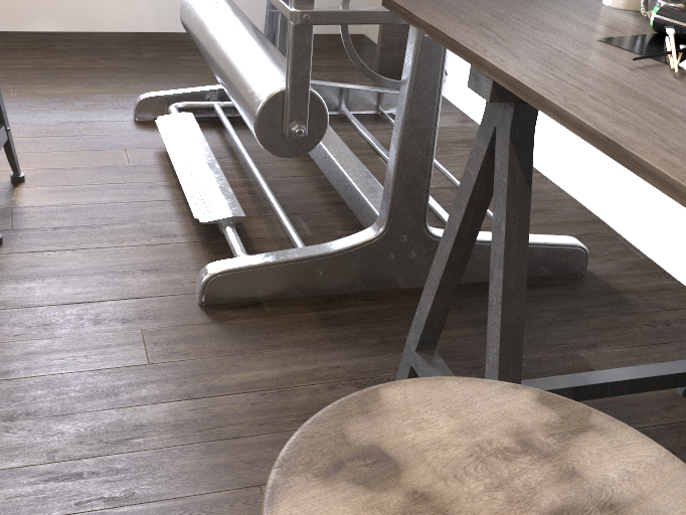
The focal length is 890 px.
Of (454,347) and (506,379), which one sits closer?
(506,379)

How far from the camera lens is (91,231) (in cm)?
194

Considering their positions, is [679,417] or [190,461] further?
[679,417]

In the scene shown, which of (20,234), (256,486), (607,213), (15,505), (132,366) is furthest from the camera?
(607,213)

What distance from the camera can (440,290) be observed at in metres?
1.23

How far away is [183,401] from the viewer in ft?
4.78

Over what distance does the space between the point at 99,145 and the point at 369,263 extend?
968mm

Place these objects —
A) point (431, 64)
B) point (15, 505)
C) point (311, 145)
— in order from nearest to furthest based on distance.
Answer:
point (15, 505)
point (431, 64)
point (311, 145)

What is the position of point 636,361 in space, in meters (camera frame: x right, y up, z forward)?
(0.55, -0.20, 1.70)

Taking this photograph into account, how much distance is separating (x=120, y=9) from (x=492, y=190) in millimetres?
2612

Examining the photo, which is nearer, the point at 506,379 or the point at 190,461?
the point at 506,379

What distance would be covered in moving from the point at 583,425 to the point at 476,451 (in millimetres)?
92

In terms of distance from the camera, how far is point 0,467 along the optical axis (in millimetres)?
1284

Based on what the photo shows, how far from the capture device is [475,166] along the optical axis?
43.2 inches

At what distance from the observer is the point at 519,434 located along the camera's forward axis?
0.64 metres

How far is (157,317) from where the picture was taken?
167cm

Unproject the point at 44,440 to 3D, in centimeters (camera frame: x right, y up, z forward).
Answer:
(-45, -28, 134)

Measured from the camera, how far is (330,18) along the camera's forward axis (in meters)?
1.57

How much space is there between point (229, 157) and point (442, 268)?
1.30 meters

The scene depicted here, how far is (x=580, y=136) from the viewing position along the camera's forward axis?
2.72 feet

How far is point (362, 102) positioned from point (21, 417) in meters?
1.70

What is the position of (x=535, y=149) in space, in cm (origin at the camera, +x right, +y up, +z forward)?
(55, 31, 253)

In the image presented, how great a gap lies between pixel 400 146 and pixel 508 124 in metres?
0.68
